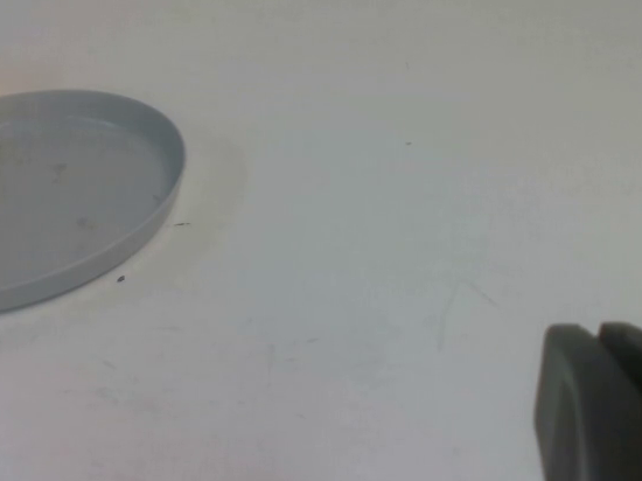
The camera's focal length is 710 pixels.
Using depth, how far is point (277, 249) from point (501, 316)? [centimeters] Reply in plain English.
The estimated distance from point (501, 316) to point (277, 249) is 11.2 centimeters.
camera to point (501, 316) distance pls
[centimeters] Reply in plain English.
Relative to the camera, point (501, 316) sits at a depth of 31.4 centimeters.
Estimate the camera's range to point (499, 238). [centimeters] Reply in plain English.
From where the picture was taken, point (499, 238) is about 35.5 centimeters away.
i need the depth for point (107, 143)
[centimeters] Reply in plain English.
The depth of point (107, 143) is 42.4 centimeters.
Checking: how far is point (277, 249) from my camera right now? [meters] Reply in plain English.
The range from the camera to point (277, 249) is 0.351 meters.
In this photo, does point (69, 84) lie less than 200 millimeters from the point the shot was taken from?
No.
